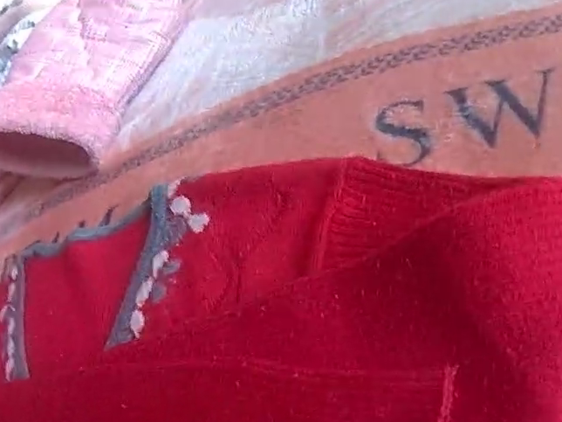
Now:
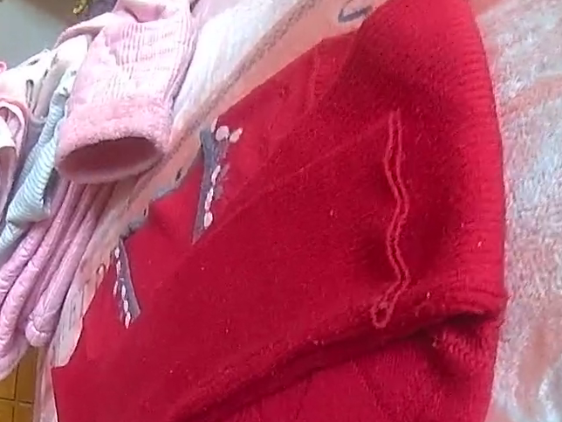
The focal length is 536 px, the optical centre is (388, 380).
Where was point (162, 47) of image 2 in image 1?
[137, 35]
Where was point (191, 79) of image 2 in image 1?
[156, 86]
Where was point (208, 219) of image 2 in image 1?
[137, 322]
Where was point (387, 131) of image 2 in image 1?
[440, 396]
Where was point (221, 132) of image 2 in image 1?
[179, 204]
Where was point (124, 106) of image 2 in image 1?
[71, 98]
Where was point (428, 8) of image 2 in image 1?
[544, 237]
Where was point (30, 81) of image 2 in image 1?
out of view
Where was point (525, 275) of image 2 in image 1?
out of view
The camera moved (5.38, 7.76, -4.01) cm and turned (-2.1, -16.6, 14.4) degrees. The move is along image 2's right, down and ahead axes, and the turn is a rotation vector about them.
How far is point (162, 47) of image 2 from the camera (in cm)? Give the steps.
In image 1: (137, 35)
Lens distortion: too large to triangulate
Estimated depth ≈ 39.0 cm
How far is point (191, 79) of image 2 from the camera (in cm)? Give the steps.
In image 1: (156, 86)
Lens distortion: too large to triangulate
Estimated depth ≈ 39.9 cm
